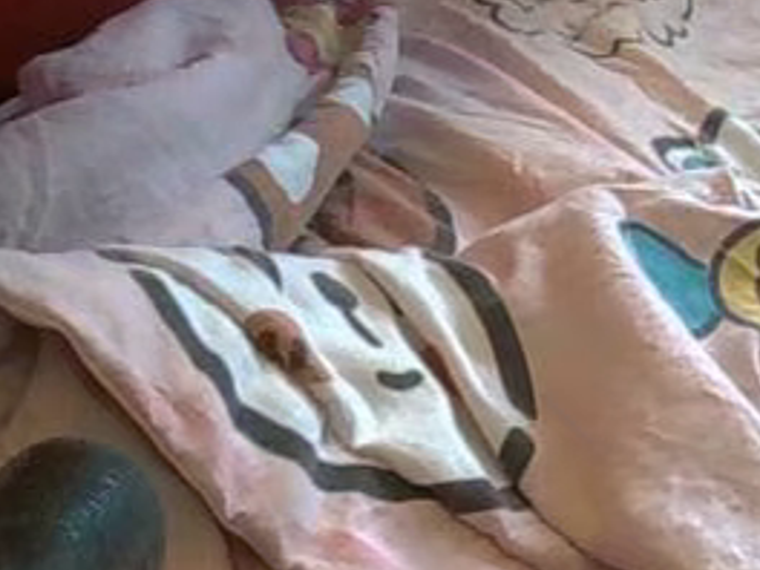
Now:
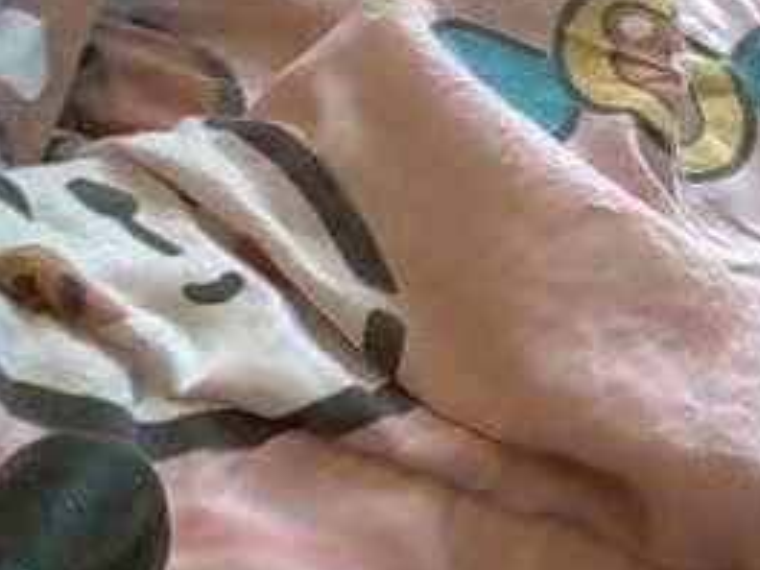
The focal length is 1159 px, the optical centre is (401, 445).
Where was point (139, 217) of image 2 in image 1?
[356, 312]
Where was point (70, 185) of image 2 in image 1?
[312, 275]
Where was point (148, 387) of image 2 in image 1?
[332, 436]
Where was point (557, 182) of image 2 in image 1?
[683, 366]
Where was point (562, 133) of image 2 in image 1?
[701, 331]
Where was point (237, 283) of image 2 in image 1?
[417, 379]
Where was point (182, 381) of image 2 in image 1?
[358, 439]
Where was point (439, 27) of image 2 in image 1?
[624, 226]
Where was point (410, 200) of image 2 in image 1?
[565, 351]
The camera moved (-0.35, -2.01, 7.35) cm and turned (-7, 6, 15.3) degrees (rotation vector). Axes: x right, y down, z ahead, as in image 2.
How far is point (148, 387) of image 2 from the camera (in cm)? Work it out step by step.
Match in image 1: (332, 436)
Lens distortion: small
Corrected for the turn = (332, 436) rotated by (7, -6, -15.3) degrees = (190, 330)
Disparity in y = 330 - 387 = -57 px
Pixels from centre = 330 - 445 = -115 px
Depth = (focal length × move down - pixels from centre × move ahead) / disparity = (1159 × (-2.01) - (-115) × 7.35) / (-57) = (-2329.59 - (-845.25)) / (-57) = -1484.34 / (-57) = 26.0 cm
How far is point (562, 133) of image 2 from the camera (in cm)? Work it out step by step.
Match in image 1: (701, 331)
Lens distortion: small
Corrected for the turn = (701, 331) rotated by (7, -6, -15.3) degrees = (522, 131)
Disparity in x = 522 - 562 = -40 px
Pixels from centre = 522 - 401 = 121 px
Depth = (focal length × move right - pixels from centre × move ahead) / disparity = (1159 × (-0.35) - 121 × 7.35) / (-40) = (-405.65 - 889.35) / (-40) = -1295 / (-40) = 32.4 cm
